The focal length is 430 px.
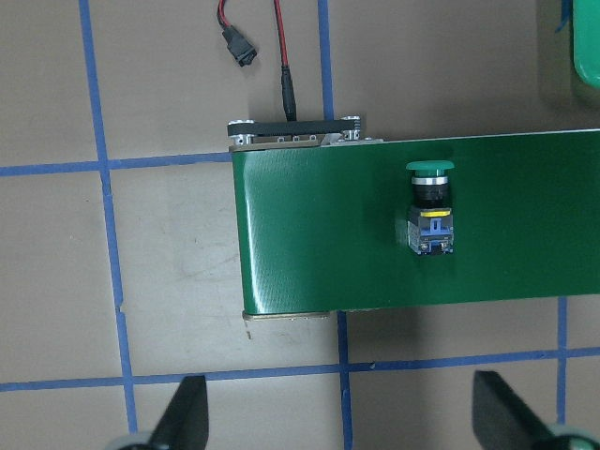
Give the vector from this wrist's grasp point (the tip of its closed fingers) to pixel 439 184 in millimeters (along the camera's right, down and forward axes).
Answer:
(100, -92, 197)

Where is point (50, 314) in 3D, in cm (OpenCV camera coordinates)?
(-27.5, 9.6, 47.3)

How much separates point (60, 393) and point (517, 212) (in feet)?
1.679

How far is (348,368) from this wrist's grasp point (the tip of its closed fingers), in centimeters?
33.6

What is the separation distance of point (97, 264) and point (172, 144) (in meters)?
0.152

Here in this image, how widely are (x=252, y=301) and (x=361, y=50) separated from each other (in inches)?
10.67

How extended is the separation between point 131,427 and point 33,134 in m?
0.335

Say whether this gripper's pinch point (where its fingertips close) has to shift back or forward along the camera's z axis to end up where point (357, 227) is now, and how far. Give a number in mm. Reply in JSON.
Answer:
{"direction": "forward", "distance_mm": 230}

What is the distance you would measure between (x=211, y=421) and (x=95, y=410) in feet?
0.429

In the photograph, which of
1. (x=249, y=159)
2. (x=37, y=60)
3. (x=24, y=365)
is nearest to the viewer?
(x=249, y=159)

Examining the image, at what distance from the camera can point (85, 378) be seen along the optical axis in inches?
18.96

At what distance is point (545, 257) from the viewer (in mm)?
393

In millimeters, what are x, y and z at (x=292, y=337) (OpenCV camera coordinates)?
(-10, 121, 475)

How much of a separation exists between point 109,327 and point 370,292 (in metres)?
0.289

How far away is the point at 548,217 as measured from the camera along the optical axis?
39.0 cm

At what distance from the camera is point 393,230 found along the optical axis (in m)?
0.390

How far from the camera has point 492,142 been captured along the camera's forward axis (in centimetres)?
38.1

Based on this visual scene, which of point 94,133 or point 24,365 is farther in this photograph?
point 24,365

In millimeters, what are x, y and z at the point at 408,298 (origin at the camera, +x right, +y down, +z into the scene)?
(96, 65, 395)

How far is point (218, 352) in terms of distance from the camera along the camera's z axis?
1.566ft

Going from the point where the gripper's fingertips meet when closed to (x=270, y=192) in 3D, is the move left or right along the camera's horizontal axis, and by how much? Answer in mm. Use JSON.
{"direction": "left", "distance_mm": 41}

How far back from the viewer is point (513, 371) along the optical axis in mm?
479

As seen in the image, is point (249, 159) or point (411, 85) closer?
point (249, 159)

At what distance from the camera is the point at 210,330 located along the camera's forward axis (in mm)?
474

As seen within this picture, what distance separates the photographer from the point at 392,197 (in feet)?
1.269

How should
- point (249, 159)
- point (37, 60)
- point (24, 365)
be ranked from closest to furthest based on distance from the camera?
point (249, 159) → point (37, 60) → point (24, 365)

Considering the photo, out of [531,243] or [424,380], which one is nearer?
[531,243]
